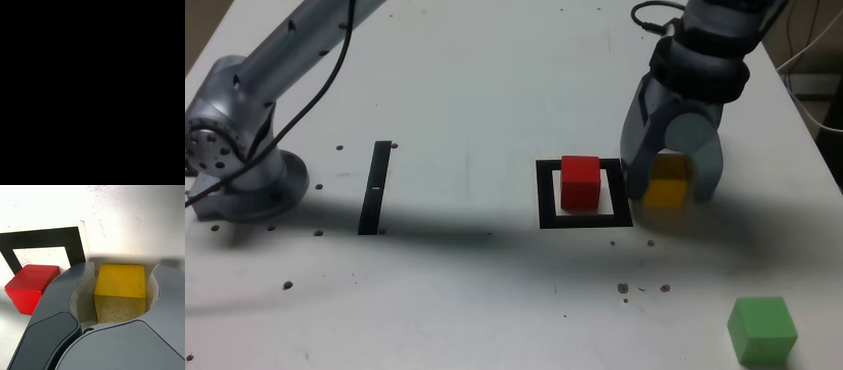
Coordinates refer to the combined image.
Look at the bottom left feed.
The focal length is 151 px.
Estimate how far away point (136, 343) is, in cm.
5.5
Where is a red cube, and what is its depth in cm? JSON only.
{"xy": [32, 285], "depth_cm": 13.9}
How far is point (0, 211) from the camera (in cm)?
13.4
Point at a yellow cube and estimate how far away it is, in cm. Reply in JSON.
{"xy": [120, 282], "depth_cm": 12.2}
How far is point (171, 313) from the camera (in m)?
0.065
